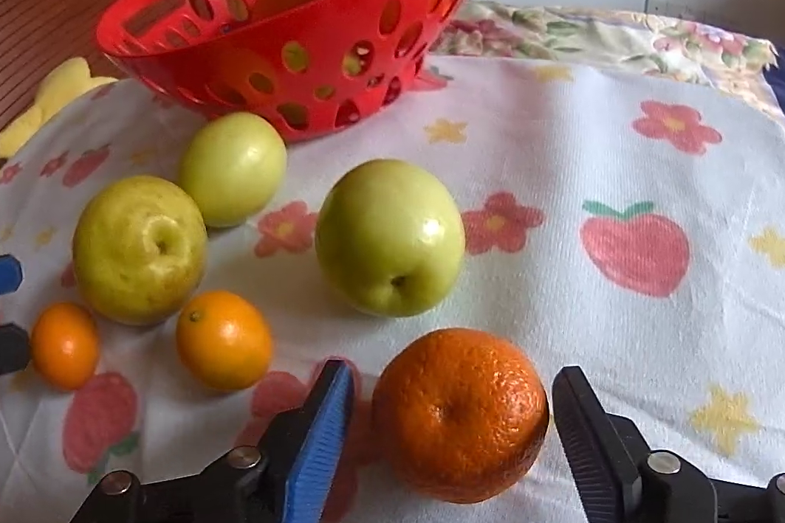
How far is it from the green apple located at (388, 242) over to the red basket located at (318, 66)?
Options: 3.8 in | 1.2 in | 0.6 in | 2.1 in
3.8 in
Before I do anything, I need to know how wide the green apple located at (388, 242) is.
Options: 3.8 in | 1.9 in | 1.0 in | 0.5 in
1.9 in
